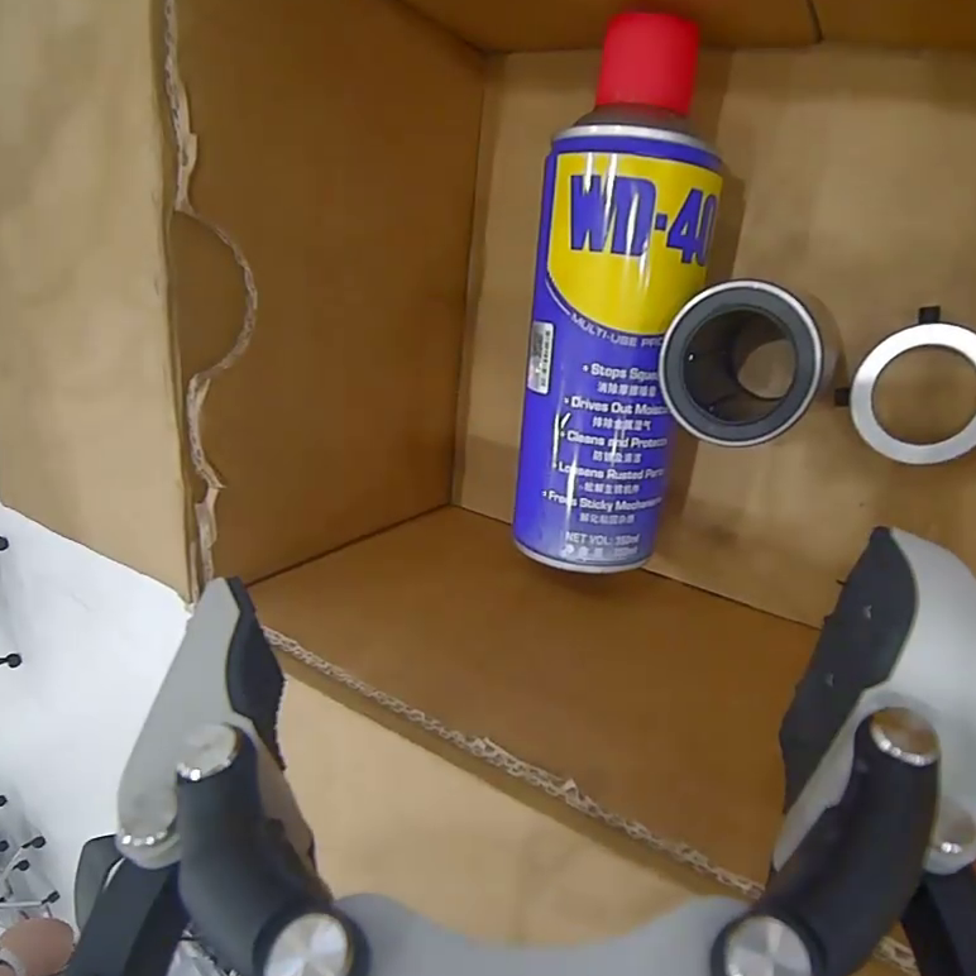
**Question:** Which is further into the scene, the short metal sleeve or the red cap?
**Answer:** the short metal sleeve

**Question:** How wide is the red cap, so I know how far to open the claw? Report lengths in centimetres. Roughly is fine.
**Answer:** 3 centimetres

